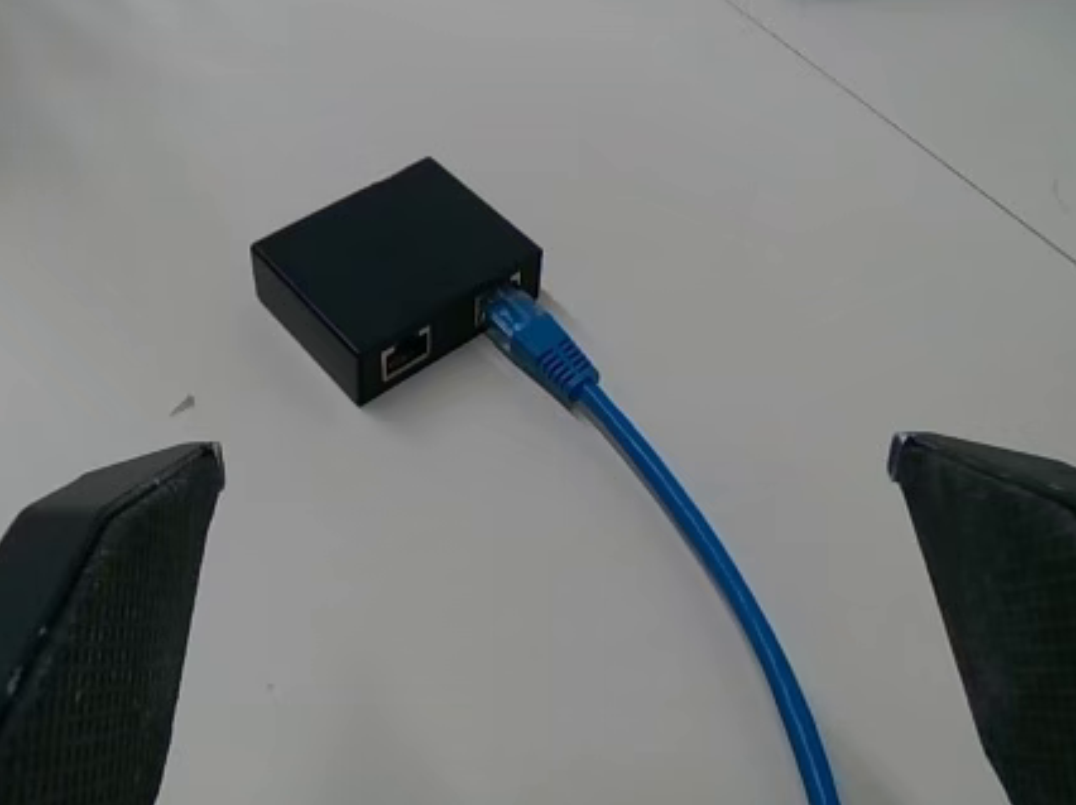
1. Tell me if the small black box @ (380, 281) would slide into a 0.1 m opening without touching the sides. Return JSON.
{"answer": true}
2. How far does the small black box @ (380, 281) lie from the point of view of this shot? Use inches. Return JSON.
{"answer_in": 8.9}
